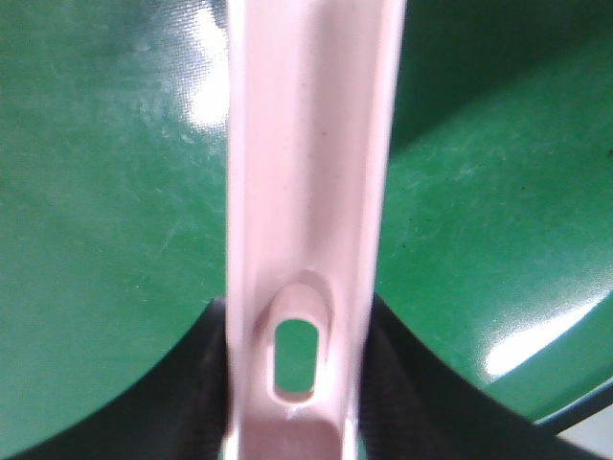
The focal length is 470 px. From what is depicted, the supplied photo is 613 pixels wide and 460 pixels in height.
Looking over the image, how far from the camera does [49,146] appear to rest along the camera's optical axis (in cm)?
19.1

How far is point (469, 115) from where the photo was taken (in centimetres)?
16.5

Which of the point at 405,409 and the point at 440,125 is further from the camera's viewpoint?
the point at 440,125

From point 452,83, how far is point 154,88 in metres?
0.104

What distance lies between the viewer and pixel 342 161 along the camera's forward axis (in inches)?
4.27

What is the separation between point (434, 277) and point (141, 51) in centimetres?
14.9

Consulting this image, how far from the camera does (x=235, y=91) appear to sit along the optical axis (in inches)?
3.84

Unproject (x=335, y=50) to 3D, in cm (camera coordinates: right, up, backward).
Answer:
(0.9, 3.5, -10.4)

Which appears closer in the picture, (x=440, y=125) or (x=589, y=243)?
(x=440, y=125)

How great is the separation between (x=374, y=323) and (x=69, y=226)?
0.165m

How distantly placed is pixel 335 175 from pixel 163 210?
116 millimetres

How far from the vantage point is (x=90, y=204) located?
0.676ft

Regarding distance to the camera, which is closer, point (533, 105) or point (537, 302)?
point (533, 105)

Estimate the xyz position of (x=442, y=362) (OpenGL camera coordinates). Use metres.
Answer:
(0.027, -0.028, -0.088)

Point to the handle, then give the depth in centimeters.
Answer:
(306, 192), 11.2 centimeters

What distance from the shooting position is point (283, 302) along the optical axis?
0.358ft

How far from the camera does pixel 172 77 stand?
0.552 feet

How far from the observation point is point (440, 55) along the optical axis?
6.07 inches
